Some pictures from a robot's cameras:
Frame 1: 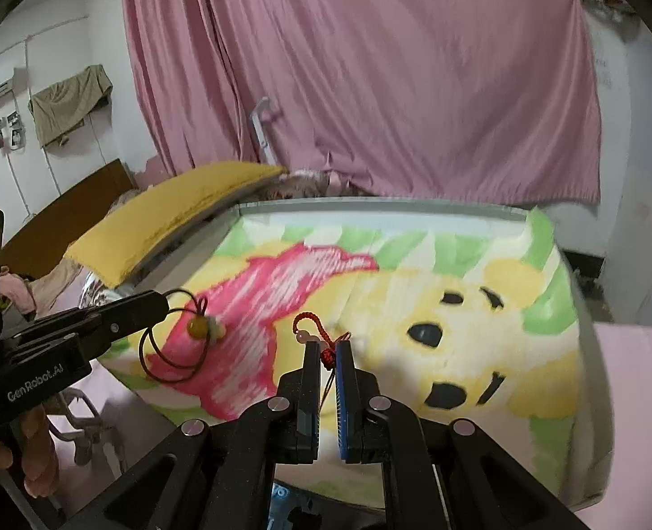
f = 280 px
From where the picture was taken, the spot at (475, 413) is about 11.4 cm away.
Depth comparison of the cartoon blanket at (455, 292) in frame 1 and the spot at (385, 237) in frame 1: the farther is the spot at (385, 237) in frame 1.
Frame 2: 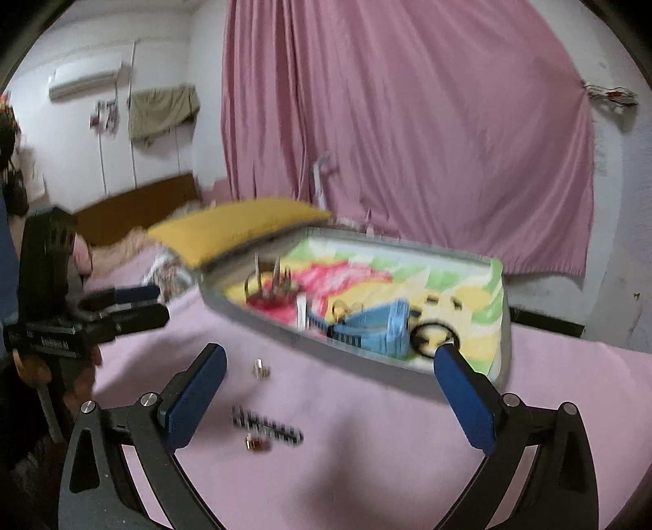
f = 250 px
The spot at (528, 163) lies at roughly 77.3 cm from the camera.
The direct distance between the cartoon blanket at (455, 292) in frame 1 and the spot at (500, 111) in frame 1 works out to 101.3 cm.
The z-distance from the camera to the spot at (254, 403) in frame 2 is 18.3 cm.
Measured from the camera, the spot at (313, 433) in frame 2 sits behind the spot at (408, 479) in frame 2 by 4.0 cm.
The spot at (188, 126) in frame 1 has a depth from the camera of 140.5 cm.
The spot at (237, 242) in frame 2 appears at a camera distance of 64.4 cm.
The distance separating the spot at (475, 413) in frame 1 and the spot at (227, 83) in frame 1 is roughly 151.7 cm.
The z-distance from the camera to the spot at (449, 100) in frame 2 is 85.2 cm.
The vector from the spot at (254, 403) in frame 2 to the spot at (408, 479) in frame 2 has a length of 13.5 cm.
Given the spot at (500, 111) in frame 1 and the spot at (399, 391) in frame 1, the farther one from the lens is the spot at (500, 111) in frame 1.
